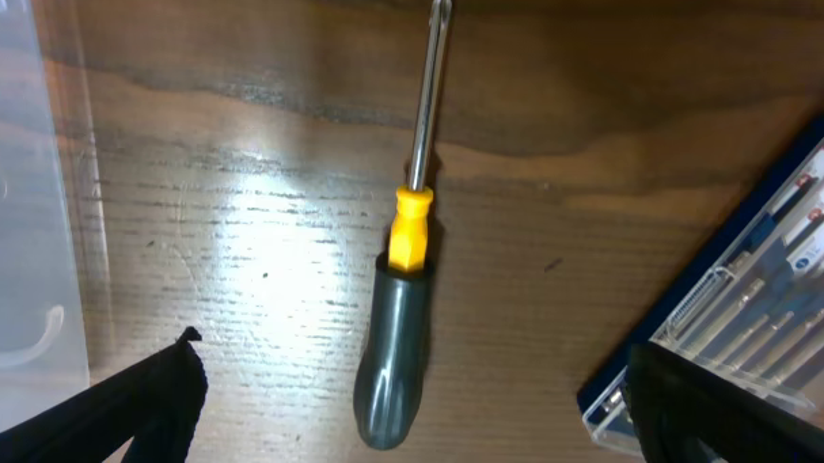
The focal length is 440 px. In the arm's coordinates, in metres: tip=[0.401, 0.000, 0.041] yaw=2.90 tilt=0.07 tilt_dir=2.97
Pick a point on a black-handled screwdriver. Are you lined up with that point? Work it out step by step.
Black-handled screwdriver: pixel (388, 386)
Going straight down, the gripper lands at: (400, 284)
Offset right in the image ≈ -0.005 m
Offset up in the image ≈ -0.038 m
Image right, in the arm's axes = (cos(yaw), sin(yaw)) = (cos(2.90), sin(2.90)) = (-0.971, 0.239)
Image up, in the arm's axes = (-sin(yaw), cos(yaw)) = (-0.239, -0.971)
Move = offset right × image right + offset up × image up = -0.005 × (-0.971, 0.239) + (-0.038) × (-0.239, -0.971) = (0.014, 0.036) m
New position = tip + move = (0.401, 0.000) + (0.014, 0.036) = (0.415, 0.036) m
Distance to move = √(0.014² + 0.036²) = 0.039 m
Lined up (within 0.02 m)? 0.039 ≥ 0.02, so no
